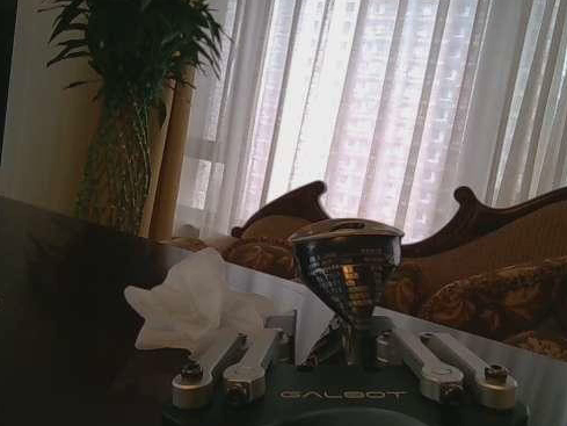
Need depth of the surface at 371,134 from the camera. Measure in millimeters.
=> Maybe 2302 mm.
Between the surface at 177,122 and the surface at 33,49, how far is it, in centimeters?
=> Approximately 81.7 cm.
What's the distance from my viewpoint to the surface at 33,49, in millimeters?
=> 2453 mm from the camera.
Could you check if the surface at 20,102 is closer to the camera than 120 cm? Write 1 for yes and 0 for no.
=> 0
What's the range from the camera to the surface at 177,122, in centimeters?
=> It's roughly 273.6 cm from the lens.
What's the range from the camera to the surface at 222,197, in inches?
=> 106.9 in, roughly.
